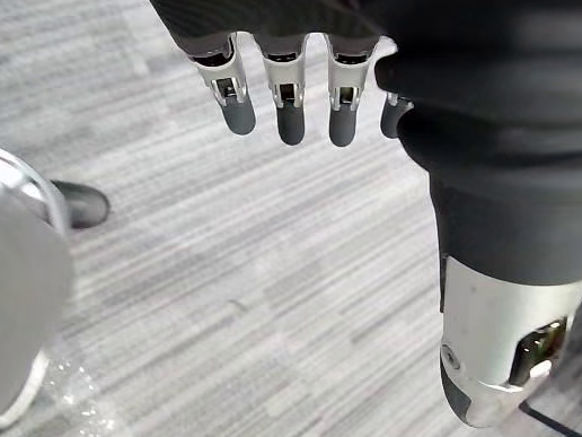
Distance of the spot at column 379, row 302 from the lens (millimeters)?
701 millimeters
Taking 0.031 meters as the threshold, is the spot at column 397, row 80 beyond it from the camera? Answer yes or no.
Yes
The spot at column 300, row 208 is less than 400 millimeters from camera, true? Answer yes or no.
No
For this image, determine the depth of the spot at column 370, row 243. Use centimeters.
69.1 centimeters
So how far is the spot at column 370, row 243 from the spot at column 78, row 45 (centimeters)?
57.8 centimeters
